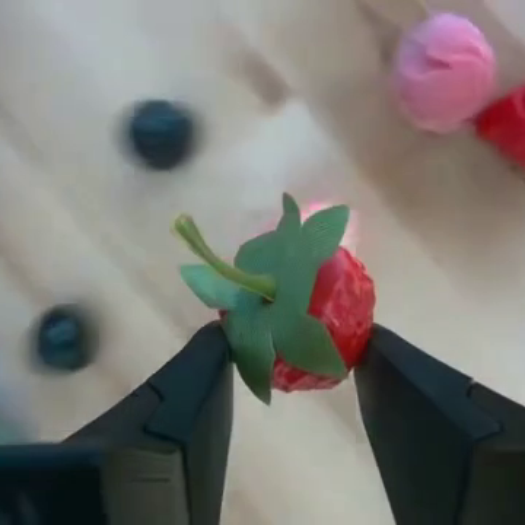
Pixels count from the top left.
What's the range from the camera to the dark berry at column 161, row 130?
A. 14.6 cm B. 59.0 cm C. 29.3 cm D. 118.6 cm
A. 14.6 cm
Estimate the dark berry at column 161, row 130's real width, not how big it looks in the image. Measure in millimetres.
21 mm.
